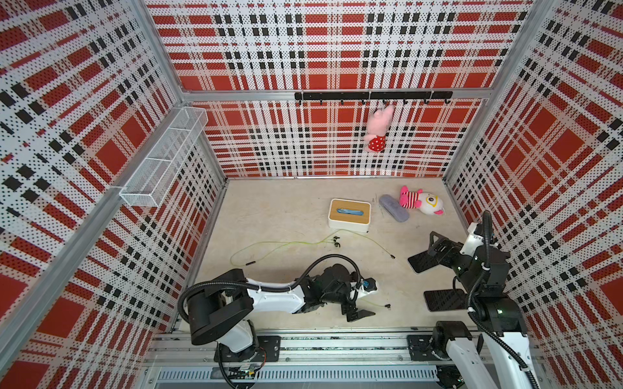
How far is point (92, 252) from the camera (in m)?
0.577
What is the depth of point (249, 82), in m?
0.890
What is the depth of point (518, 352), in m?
0.443
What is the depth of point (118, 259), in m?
0.650
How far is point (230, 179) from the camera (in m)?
1.266
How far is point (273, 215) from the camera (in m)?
1.099
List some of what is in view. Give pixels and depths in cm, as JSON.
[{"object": "pink striped plush toy", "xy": [429, 204], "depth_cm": 101.8}, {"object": "grey glasses case", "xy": [390, 204], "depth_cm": 108.6}, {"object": "white tissue box wooden top", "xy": [355, 215], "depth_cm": 103.7}, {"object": "pink pig plush hanging", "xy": [379, 121], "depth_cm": 92.6}, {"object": "aluminium base rail", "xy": [191, 360], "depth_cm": 73.2}, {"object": "black hook rail", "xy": [362, 97], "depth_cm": 90.2}]
